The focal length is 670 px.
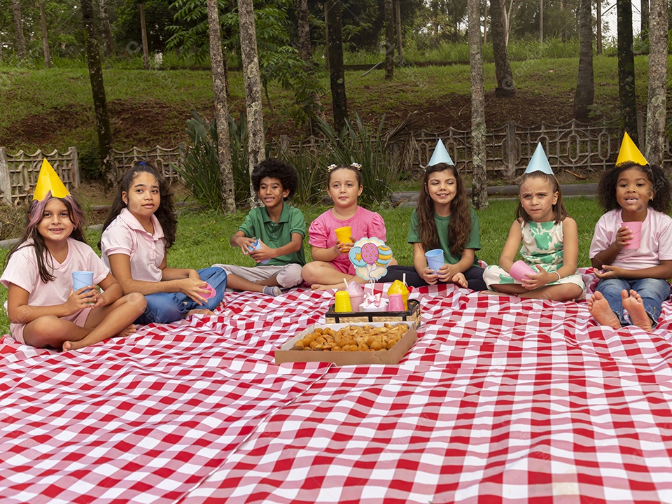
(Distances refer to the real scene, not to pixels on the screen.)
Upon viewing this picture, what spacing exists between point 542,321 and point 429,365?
1.04 m

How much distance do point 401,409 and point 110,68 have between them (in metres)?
23.8

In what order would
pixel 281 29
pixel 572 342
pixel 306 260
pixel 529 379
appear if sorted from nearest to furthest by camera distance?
pixel 529 379 < pixel 572 342 < pixel 306 260 < pixel 281 29

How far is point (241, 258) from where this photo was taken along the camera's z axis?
700 centimetres

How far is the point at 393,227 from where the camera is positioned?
27.2 feet

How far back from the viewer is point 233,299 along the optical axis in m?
4.95

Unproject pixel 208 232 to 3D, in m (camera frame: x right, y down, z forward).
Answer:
(-1.65, -0.25, 8.69)

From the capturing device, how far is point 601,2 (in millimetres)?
27860

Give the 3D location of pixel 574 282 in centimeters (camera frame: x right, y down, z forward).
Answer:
(154, 20, 434)

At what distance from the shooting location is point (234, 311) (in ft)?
15.0

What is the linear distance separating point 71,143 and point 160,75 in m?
5.91

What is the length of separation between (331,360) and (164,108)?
1824cm

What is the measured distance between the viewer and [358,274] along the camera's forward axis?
14.1 feet

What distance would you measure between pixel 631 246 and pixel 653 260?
16.4 inches

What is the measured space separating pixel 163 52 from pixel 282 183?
2260 centimetres

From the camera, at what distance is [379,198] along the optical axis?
9.76m

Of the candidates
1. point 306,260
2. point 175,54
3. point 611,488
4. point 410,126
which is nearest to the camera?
point 611,488

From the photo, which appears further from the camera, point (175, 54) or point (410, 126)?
point (175, 54)

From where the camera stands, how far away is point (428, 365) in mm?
3119

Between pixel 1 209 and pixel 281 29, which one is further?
pixel 281 29

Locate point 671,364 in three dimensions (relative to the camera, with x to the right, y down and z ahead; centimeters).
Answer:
(145, 48, 289)

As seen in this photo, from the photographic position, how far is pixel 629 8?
41.1 ft

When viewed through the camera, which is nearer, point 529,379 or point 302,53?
point 529,379
